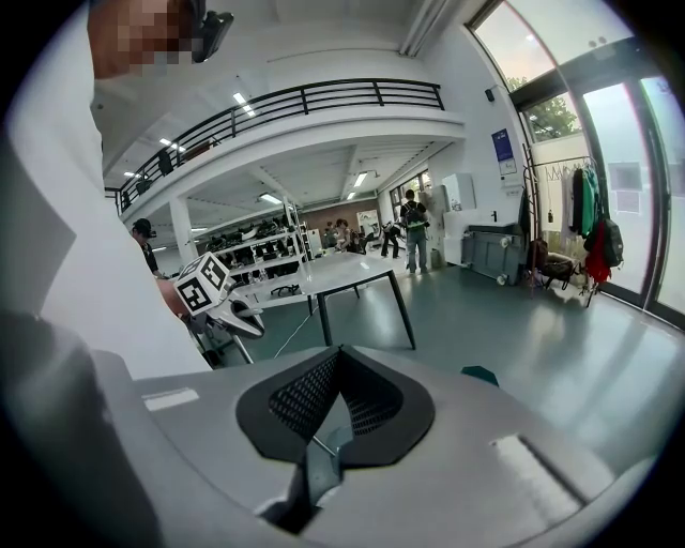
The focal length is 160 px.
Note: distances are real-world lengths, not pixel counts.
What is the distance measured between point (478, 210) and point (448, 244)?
85.0cm

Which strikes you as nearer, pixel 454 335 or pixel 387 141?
pixel 454 335

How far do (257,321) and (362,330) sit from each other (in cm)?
143.7

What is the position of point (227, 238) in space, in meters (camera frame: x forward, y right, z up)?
(2.531, -2.079, 0.567)

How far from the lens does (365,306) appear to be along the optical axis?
2.071m

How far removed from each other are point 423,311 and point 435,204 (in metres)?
2.442

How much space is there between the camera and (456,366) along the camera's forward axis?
90.5 cm

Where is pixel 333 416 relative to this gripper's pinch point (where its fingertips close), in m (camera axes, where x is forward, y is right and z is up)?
(0.691, -0.053, -0.860)

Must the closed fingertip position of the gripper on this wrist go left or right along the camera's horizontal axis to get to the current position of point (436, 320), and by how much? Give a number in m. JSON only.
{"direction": "right", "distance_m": 0.939}

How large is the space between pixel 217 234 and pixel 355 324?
3142 millimetres

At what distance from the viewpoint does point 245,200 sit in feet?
13.622

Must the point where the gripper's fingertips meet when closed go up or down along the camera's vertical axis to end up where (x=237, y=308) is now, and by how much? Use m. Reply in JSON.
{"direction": "down", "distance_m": 0.032}

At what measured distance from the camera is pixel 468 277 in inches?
83.52

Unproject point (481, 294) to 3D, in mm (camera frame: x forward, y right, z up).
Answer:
(1610, 1680, -308)

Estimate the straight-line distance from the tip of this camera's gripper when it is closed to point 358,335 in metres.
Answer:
1.554

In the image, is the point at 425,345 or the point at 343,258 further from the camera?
the point at 343,258

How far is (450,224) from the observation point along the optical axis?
2677 millimetres

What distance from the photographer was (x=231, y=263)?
2948mm

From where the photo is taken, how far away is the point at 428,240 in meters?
3.550

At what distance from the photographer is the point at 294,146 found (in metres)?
1.955

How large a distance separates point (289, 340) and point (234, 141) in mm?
2918

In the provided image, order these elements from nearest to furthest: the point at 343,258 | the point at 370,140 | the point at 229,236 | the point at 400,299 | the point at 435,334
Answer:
the point at 400,299 < the point at 435,334 < the point at 343,258 < the point at 370,140 < the point at 229,236

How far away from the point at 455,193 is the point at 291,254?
3137 millimetres

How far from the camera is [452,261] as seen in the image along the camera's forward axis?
2811mm

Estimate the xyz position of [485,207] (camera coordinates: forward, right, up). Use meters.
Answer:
(2.138, 2.433, 1.070)

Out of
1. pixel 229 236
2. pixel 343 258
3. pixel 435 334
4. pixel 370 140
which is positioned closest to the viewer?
pixel 435 334

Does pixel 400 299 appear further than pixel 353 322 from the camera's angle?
No
